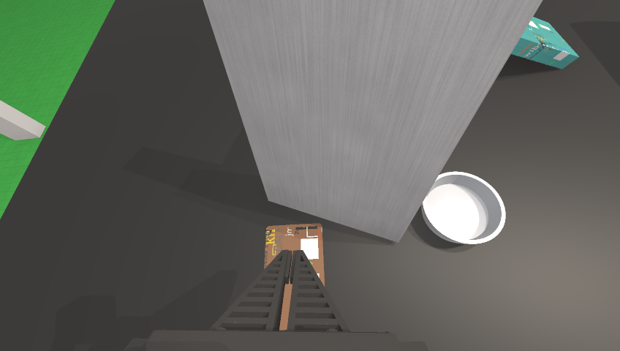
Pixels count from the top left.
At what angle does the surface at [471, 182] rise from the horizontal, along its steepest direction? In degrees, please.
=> 79 degrees
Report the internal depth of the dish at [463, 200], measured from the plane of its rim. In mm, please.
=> 14 mm
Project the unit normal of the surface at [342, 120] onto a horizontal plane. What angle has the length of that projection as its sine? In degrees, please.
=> 78 degrees
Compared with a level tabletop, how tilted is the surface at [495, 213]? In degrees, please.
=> 79 degrees
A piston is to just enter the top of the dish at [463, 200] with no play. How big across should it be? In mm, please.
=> 58 mm
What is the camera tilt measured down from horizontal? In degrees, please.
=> 63 degrees
